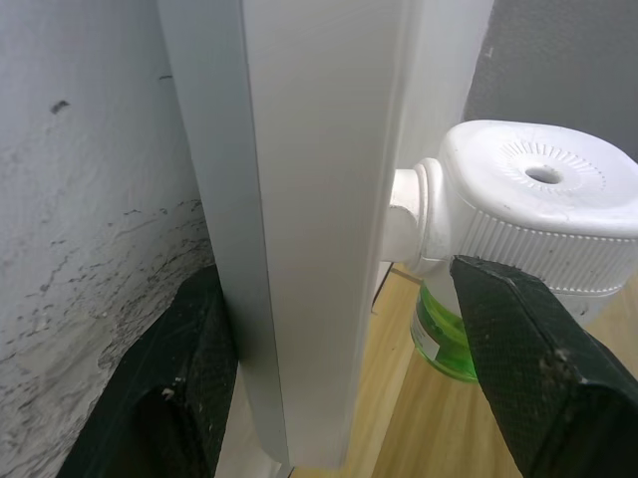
the spot at x=135, y=286 ↔ the spot at x=134, y=195 distance (inches)	0.8
the spot at x=329, y=306 or the spot at x=409, y=30 farther away	spot at x=329, y=306
lens-to-spot at x=214, y=203 distance (inches)	2.6
the spot at x=329, y=306 / the spot at x=219, y=227 distance (inches)	1.0
the spot at x=135, y=286 camera depth (inches)	3.2
depth reading for the spot at x=219, y=227 (inches)	2.7
